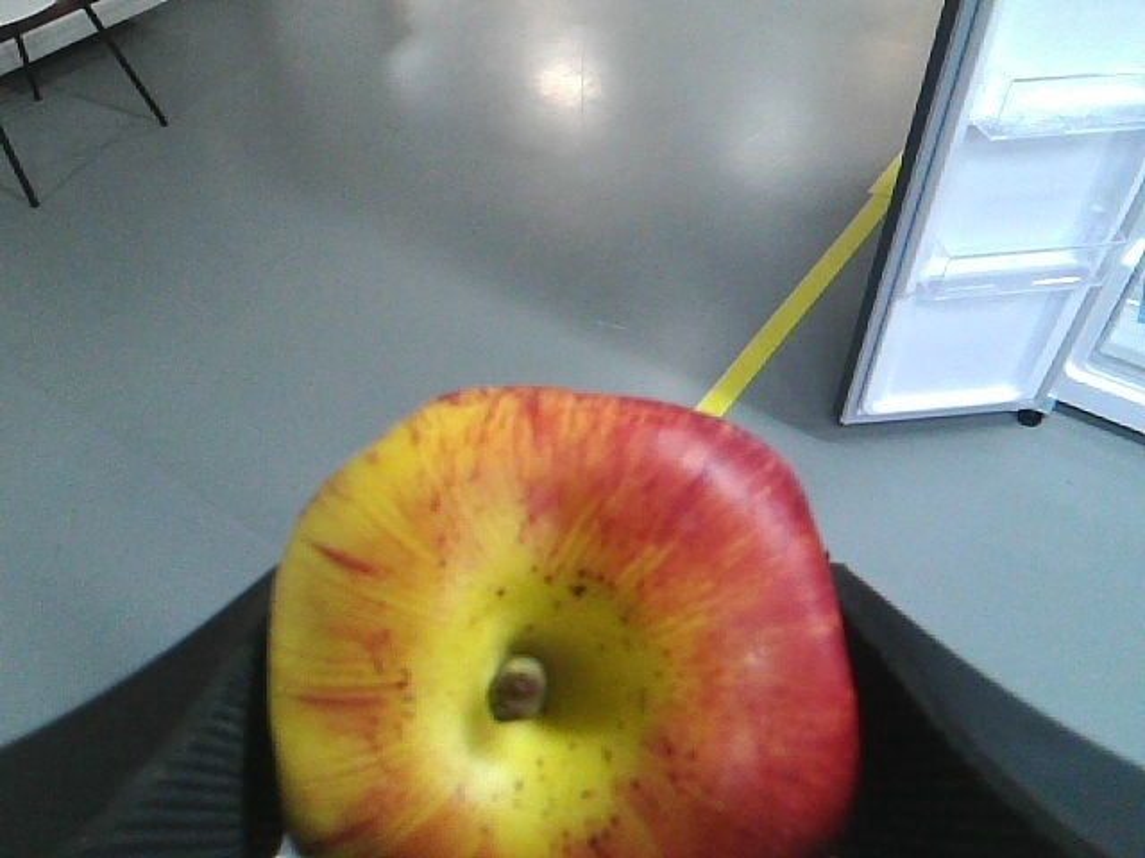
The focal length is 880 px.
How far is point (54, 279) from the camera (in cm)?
210.3
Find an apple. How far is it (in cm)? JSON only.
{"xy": [573, 626], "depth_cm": 9.5}
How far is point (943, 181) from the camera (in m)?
1.229
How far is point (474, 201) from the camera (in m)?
2.270
